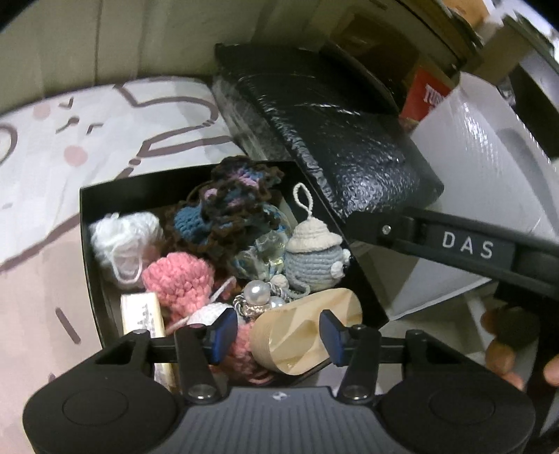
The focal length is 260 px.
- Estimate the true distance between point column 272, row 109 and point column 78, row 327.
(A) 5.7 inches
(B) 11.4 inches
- B
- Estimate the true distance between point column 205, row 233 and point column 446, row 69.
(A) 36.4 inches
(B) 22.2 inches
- A
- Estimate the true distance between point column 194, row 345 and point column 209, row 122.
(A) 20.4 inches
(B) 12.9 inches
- B
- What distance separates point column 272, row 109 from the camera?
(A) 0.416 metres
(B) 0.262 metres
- B
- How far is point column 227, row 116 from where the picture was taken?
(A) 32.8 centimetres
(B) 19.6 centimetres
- A
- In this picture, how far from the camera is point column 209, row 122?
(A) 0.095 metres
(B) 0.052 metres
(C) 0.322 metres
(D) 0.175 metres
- C
